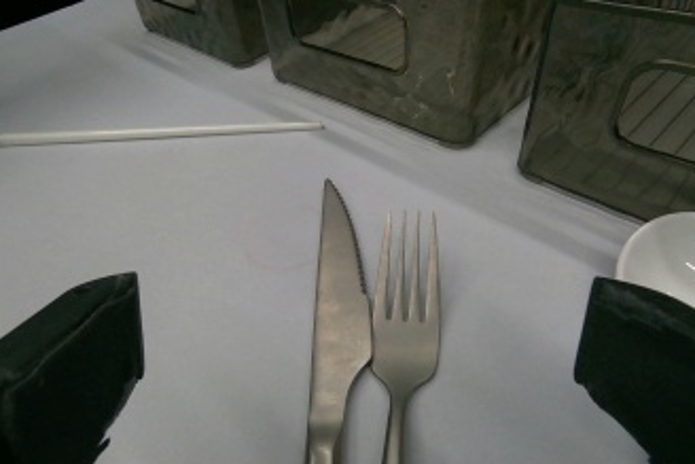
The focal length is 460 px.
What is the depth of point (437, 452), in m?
0.133
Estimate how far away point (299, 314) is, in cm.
17.3
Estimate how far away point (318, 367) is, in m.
0.155
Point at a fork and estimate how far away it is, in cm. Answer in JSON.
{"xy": [405, 329], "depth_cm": 16.0}
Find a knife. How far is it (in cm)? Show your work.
Location: (340, 354)
Endpoints: (314, 344), (369, 347)
Apparent size = √((369 - 314)² + (347 - 344)²) = 55 px
Real size ≈ 1.9 cm
Depth = focal length × real size / apparent size = 460 × 1.9 / 55 = 15.9 cm
